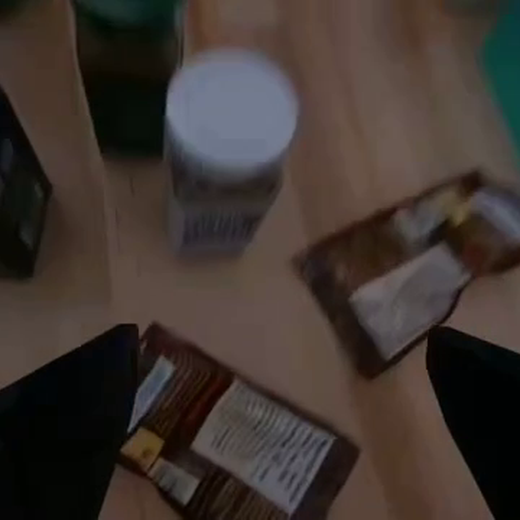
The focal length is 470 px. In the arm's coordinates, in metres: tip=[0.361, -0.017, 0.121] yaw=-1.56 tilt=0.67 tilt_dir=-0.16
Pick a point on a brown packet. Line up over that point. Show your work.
Brown packet: pixel (389, 272)
Going straight down, the gripper lands at: (229, 377)
Gap right in the picture: about 0.089 m
Gap up in the picture: about 0.058 m
Picture right, in the arm's axes = (cos(yaw), sin(yaw)) = (cos(-1.56), sin(-1.56)) = (0.011, -1.000)
Picture up, in the arm's axes = (-sin(yaw), cos(yaw)) = (1.000, 0.011)
Move = gap right * picture right + gap up * picture up = 0.089 * (0.011, -1.000) + 0.058 * (1.000, 0.011) = (0.059, -0.088) m
New position = tip + move = (0.361, -0.017) + (0.059, -0.088) = (0.420, -0.105) m
Distance to move = sqrt(0.059^2 + (-0.088)^2) = 0.106 m
Lined up to begin with (within 0.02 m)? 0.106 >= 0.02, so no
